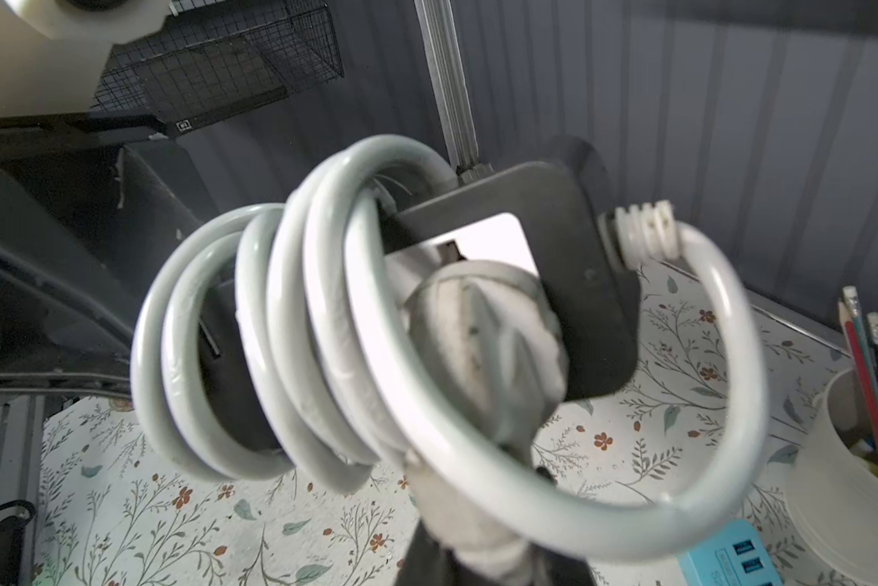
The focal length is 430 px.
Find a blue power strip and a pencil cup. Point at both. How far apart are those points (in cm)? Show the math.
Blue power strip: pixel (731, 573), depth ≈ 27.1 cm
Pencil cup: pixel (868, 531), depth ≈ 27.3 cm
Difference in the image plane ≈ 9.1 cm
Depth difference = 27.3 − 27.1 = 0.2 cm
Distance = √(difference in the image plane² + depth difference²) = √(9.1² + 0.2²) = 9.1 cm
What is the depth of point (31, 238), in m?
0.111
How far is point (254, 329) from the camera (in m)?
0.085
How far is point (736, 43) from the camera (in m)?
0.419
